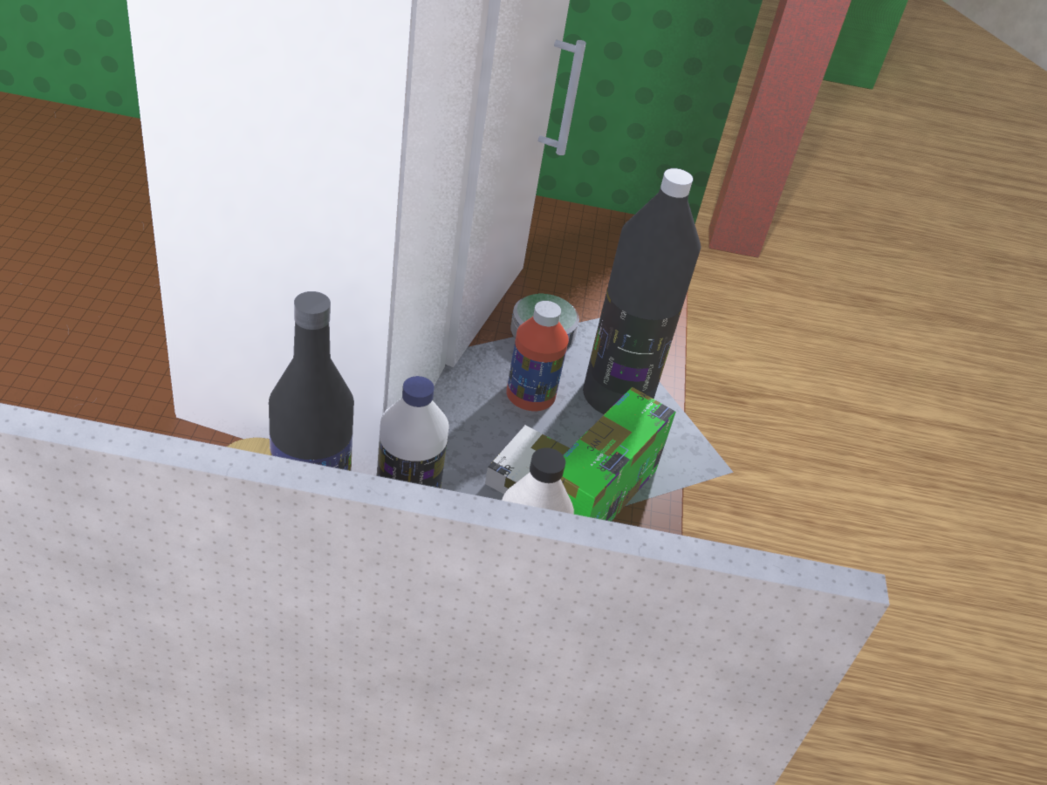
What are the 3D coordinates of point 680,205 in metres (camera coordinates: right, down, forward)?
(0.163, -0.195, 1.093)

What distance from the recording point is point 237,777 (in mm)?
778

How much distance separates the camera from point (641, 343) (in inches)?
46.56

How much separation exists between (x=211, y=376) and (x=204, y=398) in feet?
0.12

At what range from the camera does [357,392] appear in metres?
1.06

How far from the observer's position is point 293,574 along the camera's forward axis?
0.60 m

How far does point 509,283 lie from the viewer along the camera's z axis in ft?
4.62

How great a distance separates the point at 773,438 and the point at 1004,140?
5.935 feet

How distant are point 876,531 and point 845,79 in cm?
200.4

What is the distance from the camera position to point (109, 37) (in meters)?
1.53

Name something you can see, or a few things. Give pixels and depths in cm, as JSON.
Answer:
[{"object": "bottle", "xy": [414, 436], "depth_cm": 101.6}]

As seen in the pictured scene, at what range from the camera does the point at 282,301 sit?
1.01m

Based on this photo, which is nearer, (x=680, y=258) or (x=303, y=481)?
(x=303, y=481)

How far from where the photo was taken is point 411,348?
1.09 meters

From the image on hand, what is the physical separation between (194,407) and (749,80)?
273.9 cm

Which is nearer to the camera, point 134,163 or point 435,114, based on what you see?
point 435,114

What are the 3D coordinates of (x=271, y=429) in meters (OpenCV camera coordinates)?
(-0.227, 0.033, 0.946)

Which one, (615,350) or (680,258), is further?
(615,350)
